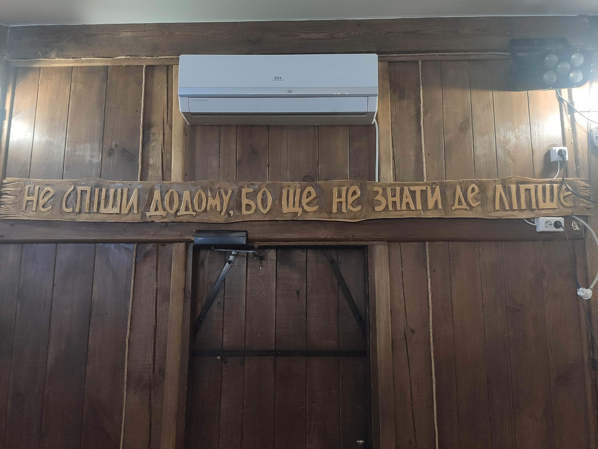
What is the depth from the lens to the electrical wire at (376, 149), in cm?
219.6
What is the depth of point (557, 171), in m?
2.160
